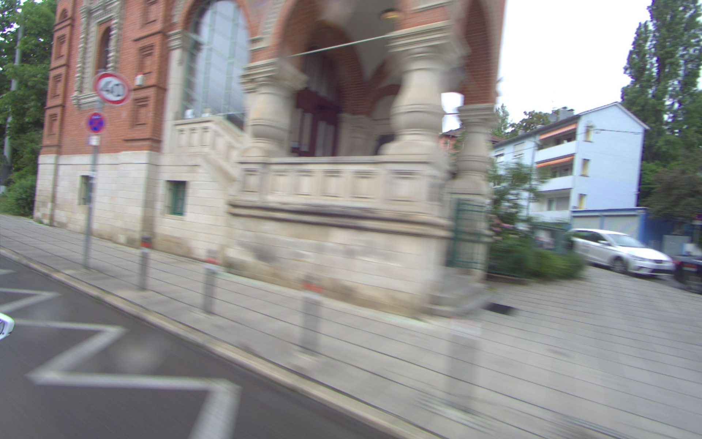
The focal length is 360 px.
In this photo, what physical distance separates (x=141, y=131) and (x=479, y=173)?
9.40 m

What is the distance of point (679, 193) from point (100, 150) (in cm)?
2885

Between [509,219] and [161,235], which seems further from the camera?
[509,219]

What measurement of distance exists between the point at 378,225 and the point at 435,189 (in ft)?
3.66

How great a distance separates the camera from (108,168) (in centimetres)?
1144

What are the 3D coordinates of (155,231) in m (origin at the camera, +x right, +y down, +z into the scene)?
(-5.55, 0.05, 10.18)

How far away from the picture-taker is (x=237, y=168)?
8.02 meters

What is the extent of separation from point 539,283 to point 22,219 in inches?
776

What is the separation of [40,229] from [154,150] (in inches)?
245

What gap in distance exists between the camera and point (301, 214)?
691 cm

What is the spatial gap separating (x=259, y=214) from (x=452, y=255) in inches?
175

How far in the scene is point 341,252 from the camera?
253 inches

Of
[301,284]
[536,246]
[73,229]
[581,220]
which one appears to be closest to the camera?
[301,284]

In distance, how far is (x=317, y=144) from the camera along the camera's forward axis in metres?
9.94

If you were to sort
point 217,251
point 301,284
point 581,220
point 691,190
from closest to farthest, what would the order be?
1. point 301,284
2. point 217,251
3. point 691,190
4. point 581,220

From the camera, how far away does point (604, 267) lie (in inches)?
582

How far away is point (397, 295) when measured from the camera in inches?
228

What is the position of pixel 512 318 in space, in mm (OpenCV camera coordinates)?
(2828, 1504, 6372)

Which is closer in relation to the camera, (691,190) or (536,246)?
(536,246)

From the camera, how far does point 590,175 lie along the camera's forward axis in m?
29.6

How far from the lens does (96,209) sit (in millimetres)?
11710

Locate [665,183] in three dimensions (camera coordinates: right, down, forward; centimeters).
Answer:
(1907, -272, 2197)
